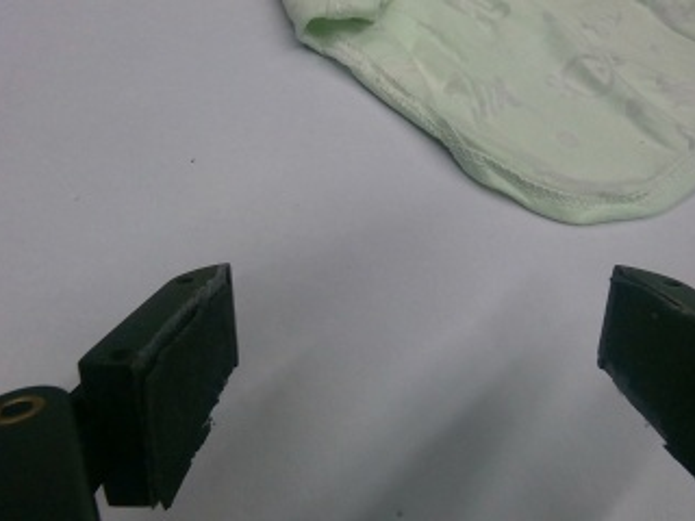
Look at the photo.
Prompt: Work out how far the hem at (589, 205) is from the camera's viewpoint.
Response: 15.2 centimetres

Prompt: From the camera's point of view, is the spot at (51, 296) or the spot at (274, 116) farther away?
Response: the spot at (274, 116)

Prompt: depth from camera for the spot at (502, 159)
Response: 15.9 centimetres

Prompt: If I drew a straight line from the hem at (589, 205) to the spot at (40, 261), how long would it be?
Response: 16.7 centimetres

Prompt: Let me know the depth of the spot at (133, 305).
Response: 12.9 centimetres

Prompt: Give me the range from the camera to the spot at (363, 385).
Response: 12.0 centimetres

